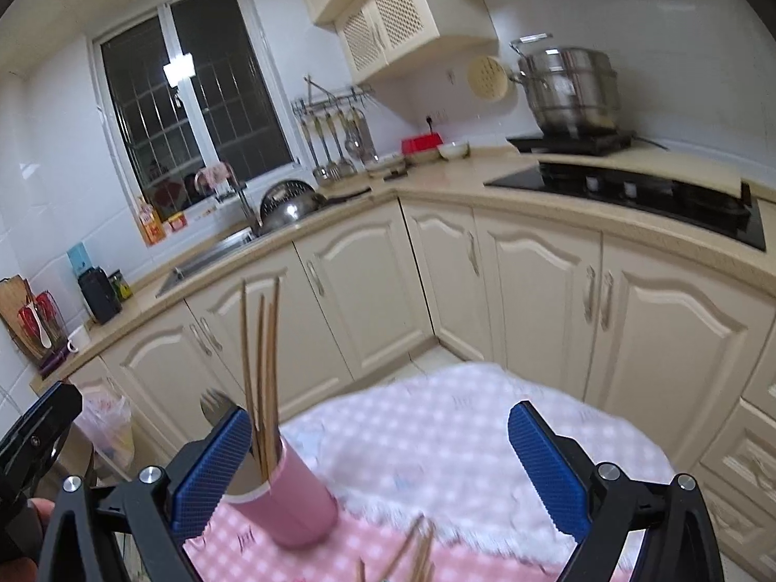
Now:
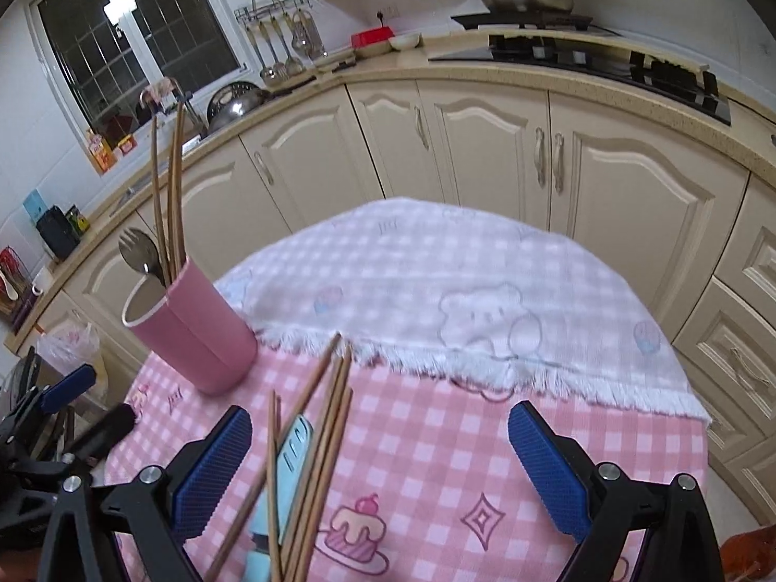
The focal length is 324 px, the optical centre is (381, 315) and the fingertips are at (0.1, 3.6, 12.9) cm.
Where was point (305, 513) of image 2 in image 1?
out of view
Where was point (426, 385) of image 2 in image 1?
[497, 563]
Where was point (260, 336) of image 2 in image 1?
[342, 503]
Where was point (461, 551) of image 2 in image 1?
out of view
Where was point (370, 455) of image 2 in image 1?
out of view
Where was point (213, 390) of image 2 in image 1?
[292, 544]
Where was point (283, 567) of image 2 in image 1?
out of view
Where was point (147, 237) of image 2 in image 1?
[229, 399]
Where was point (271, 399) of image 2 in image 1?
[357, 565]
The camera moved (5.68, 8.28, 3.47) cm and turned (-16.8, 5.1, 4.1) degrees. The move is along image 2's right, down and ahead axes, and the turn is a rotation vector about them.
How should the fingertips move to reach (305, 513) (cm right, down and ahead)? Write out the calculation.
In image 1: out of view, so can't triangulate
Depth ≈ 17.5 cm
Right of the camera ≈ -4.9 cm
Down from the camera ≈ 12.8 cm
From the fingertips = (right, down, depth) - fingertips = (-4.9, 12.8, 17.5) - (0.1, 3.6, 12.9) = (-5.0, 9.2, 4.6) cm
Would the fingertips close on that exact spot? no
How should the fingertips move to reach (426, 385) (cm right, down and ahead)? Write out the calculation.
In image 1: (497, 563)
Lens distortion: too large to triangulate
Depth ≈ 21.7 cm
Right of the camera = (x - centre x) · depth / focal length = (426 - 381) · 21.7 / 324 = 3.0 cm
Down from the camera = (y - centre y) · depth / focal length = (385 - 315) · 21.7 / 324 = 4.7 cm
From the fingertips = (right, down, depth) - fingertips = (3.0, 4.7, 21.7) - (0.1, 3.6, 12.9) = (2.9, 1.1, 8.8) cm
Would the fingertips close on that exact spot? no
